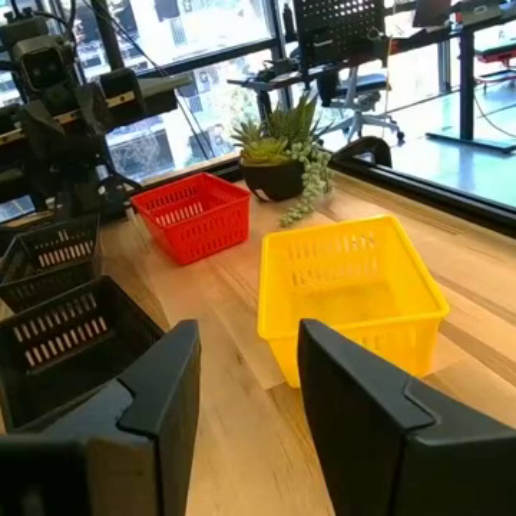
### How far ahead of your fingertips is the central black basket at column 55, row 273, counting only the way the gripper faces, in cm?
About 33.5 cm.

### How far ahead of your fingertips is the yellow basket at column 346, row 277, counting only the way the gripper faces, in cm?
About 28.5 cm.

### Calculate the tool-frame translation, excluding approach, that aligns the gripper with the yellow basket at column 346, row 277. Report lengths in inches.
The in-plane displacement from the gripper axis to the yellow basket at column 346, row 277 amounts to 4.4 in right and 4.1 in down.

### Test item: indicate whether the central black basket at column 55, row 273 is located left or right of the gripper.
Left, judging by the image.

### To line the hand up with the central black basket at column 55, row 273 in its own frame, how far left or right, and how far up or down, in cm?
Move the gripper 16.4 cm left and 12.0 cm down.

